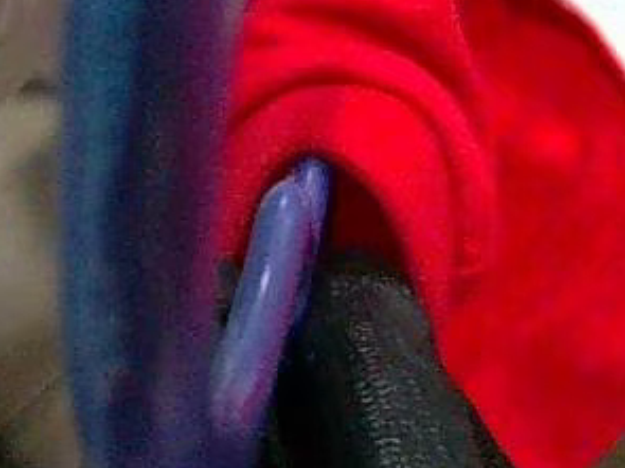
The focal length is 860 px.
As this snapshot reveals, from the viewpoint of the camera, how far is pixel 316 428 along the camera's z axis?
6.2cm

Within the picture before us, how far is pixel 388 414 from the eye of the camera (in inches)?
2.41

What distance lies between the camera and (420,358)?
6.5 cm

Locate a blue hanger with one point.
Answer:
[155, 134]

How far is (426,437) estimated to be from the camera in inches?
2.38

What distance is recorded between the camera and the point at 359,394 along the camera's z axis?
62mm

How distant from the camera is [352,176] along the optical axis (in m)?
0.079

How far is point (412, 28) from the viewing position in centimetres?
10.3

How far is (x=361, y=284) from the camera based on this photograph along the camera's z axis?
2.74 inches
